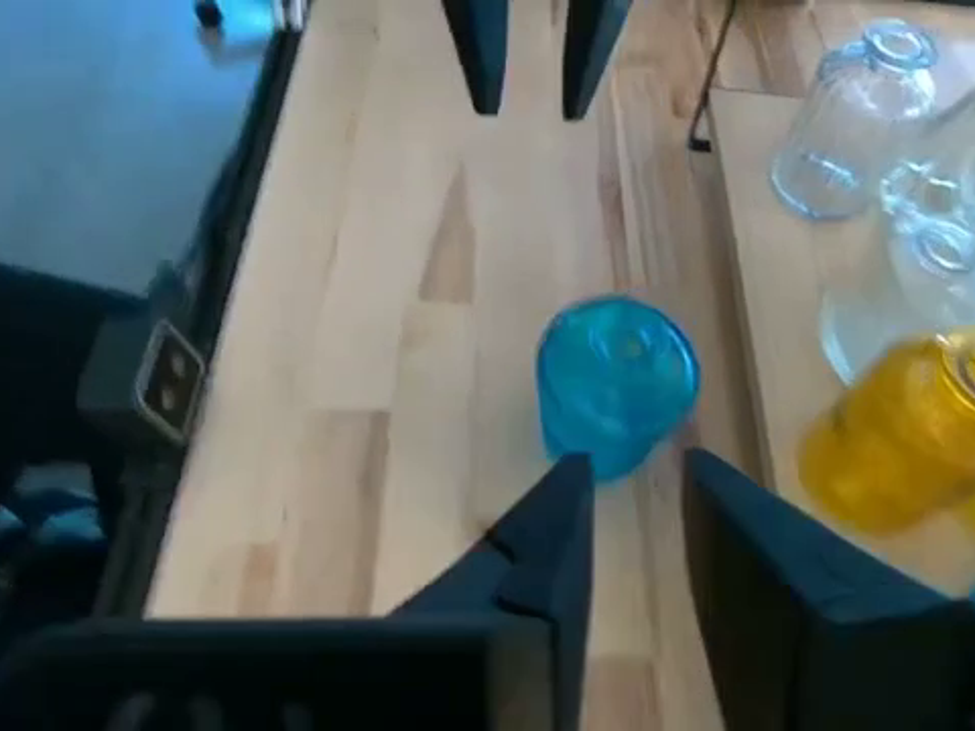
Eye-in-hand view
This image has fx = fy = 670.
remaining fingertip advance to the vase:
0.156 meters.
